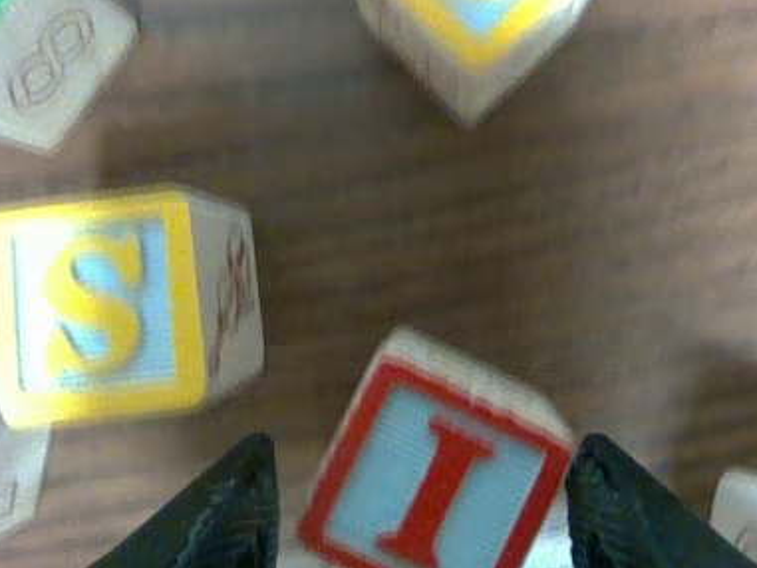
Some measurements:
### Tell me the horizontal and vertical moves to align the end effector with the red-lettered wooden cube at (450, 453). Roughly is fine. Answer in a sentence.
Move 5 millimeters right and 10 millimeters up.

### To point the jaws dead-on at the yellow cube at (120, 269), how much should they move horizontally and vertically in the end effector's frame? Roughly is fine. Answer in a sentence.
Go 40 millimeters left and 30 millimeters up.

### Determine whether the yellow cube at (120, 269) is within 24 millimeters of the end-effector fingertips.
no

